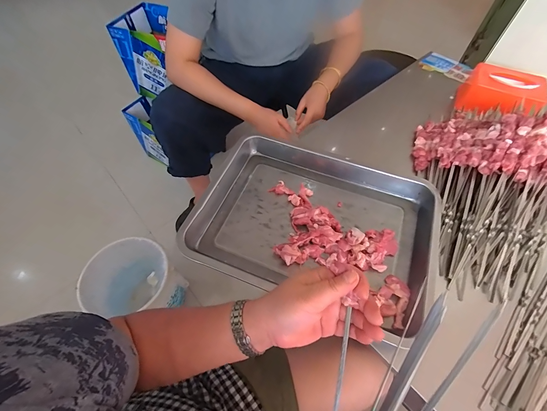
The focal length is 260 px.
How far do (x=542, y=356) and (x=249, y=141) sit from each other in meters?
0.557

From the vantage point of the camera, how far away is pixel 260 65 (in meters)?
0.862

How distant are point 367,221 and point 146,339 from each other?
37.6 centimetres

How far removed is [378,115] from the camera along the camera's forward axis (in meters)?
0.656

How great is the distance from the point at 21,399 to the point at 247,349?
18.3 centimetres

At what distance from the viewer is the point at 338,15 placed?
0.758 metres

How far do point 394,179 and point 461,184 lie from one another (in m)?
0.119

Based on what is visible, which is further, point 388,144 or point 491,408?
point 388,144

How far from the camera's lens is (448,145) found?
0.517 m

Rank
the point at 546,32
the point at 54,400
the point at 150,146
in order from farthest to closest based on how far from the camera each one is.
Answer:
the point at 150,146 > the point at 546,32 > the point at 54,400

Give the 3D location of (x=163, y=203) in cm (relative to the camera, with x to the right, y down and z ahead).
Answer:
(-62.2, -0.9, 148.2)

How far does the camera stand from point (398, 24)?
1908 mm

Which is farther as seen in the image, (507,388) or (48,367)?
(507,388)

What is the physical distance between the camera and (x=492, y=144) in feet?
1.517

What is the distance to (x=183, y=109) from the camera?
0.727m

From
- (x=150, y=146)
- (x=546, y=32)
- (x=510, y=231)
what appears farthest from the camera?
(x=150, y=146)

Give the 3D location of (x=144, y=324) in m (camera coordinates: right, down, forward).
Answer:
(-0.155, 0.143, 0.317)

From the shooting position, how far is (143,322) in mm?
320

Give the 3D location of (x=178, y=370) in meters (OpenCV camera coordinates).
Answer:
(-0.109, 0.191, 0.303)

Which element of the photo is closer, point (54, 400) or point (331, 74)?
point (54, 400)

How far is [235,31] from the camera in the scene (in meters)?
0.745

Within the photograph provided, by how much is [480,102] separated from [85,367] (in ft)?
2.648

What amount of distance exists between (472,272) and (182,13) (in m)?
0.825
